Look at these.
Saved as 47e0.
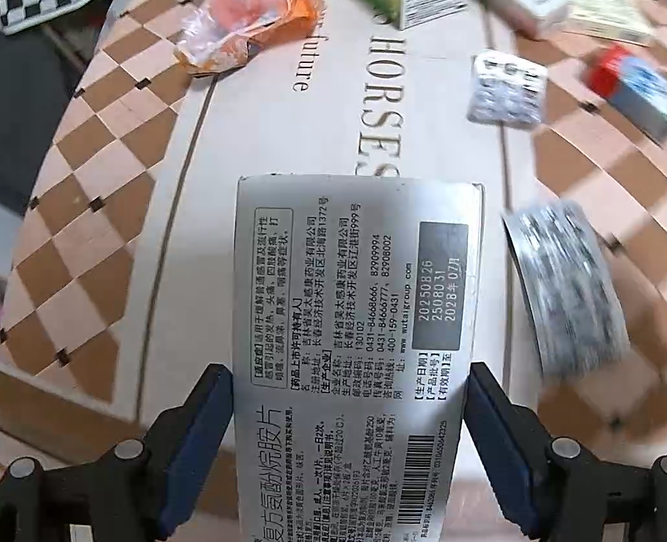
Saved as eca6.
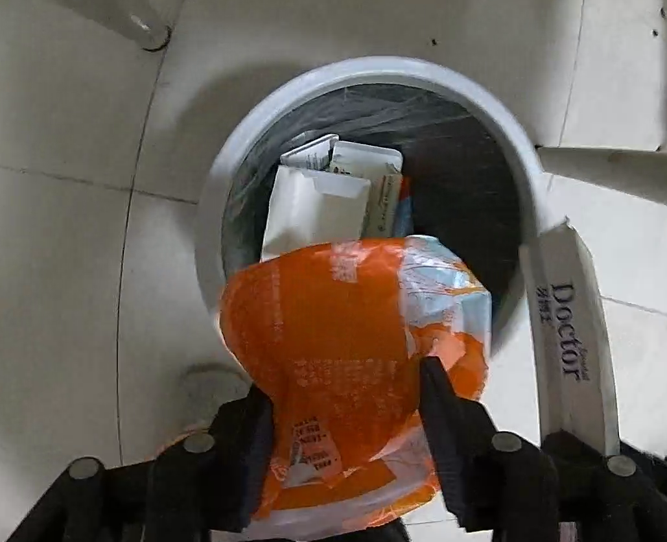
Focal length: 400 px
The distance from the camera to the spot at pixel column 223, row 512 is 2.5 inches.
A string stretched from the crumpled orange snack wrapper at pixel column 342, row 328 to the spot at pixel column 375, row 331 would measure 0.4 inches.
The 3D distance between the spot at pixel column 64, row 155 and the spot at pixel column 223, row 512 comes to 20.4 inches.
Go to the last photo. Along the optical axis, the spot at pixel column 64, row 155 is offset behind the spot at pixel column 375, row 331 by 12.0 inches.
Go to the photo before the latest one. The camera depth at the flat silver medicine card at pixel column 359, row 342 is 4.3 inches.
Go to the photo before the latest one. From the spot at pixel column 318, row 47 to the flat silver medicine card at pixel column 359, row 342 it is 10.2 inches.
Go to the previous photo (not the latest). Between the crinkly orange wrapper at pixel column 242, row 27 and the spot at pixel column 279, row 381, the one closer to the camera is the spot at pixel column 279, row 381.
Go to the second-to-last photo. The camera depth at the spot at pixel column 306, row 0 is 10.1 inches.
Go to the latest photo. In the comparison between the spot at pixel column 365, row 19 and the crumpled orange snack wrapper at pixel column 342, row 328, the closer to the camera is the crumpled orange snack wrapper at pixel column 342, row 328.
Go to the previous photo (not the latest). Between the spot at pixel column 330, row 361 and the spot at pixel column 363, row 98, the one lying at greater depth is the spot at pixel column 363, row 98.
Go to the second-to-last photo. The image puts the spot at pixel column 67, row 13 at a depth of 25.1 inches.
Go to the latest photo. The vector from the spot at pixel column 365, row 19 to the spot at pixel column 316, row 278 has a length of 18.3 inches.
